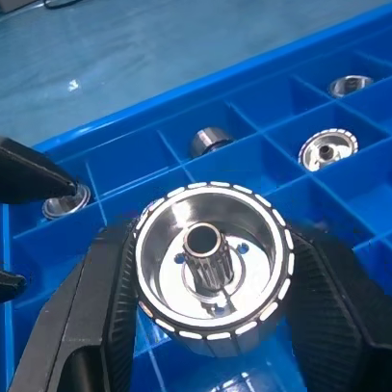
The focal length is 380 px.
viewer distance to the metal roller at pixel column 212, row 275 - 87 mm
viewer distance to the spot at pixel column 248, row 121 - 264 mm
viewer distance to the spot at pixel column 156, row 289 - 89 mm
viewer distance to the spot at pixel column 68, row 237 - 233 mm
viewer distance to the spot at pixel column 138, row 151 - 274 mm
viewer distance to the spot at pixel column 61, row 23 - 664 mm
